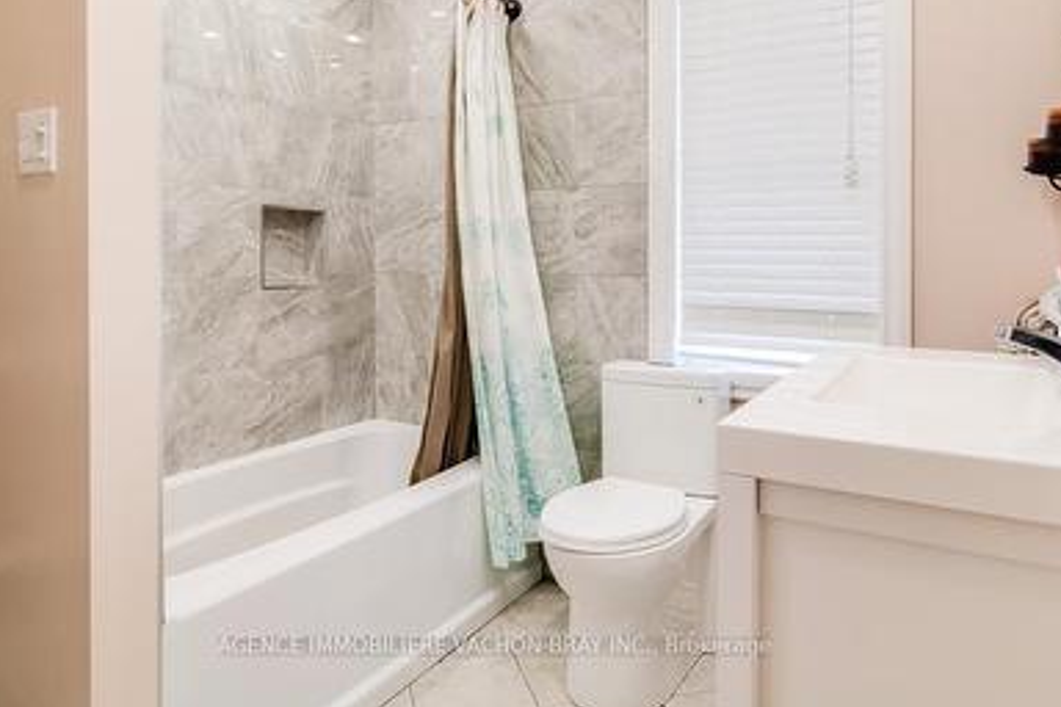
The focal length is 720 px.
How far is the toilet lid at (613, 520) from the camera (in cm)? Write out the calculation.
Opposite edges: (540, 515), (687, 515)
Actual size: about 37.9 cm
Size in the image = 687 - 540 = 147 px
Distance from the camera = focal length * actual size / size in the image = 720 * 37.9 / 147 = 185.6 cm
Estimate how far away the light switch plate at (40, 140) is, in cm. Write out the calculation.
Opposite edges: (38, 107), (40, 175)
Actual size: about 11.5 cm
Size in the image = sqrt((40 - 38)^2 + (175 - 107)^2) = 68 px
Distance from the camera = focal length * actual size / size in the image = 720 * 11.5 / 68 = 121.8 cm
